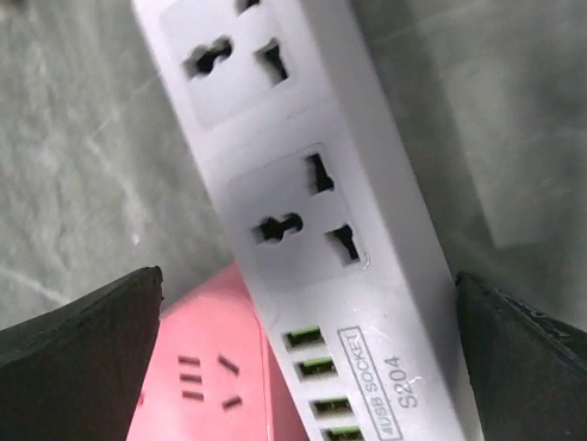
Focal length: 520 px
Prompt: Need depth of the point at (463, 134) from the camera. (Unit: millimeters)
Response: 140 millimeters

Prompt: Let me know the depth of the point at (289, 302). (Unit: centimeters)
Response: 13.4 centimeters

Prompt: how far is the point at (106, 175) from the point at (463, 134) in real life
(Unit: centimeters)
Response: 14.8 centimeters

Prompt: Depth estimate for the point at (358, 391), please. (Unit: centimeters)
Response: 13.3 centimeters

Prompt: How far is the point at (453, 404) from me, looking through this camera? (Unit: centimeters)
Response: 12.7 centimeters

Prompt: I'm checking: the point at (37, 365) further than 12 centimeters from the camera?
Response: no

